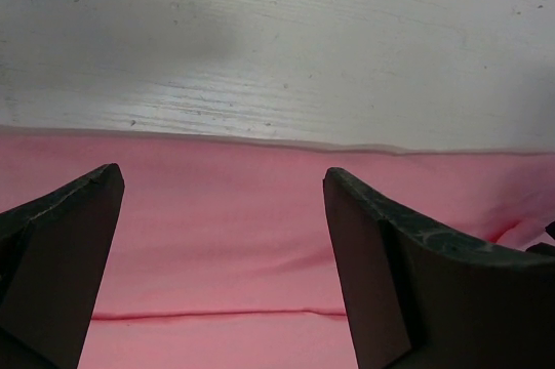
> Looking at this photo, what's the depth of the pink cloth located at (221, 249) in metres? Just the number.
0.247
